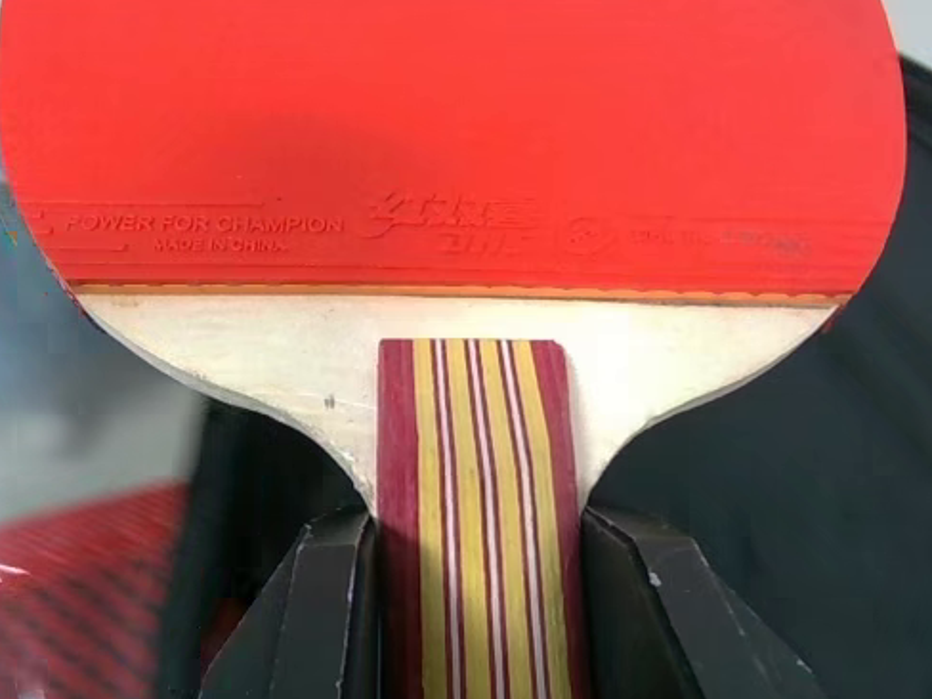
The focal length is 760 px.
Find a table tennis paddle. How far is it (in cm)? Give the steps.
Pixel: (272, 182)
Edges: (46, 256), (875, 256)
Size in pixels = 875 - 46 = 829 px
True size: about 11.9 cm
Depth = focal length * true size / size in pixels = 760 * 11.9 / 829 = 10.9 cm
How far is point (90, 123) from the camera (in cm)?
10.4
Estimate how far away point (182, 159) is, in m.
0.105
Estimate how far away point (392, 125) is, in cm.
11.0
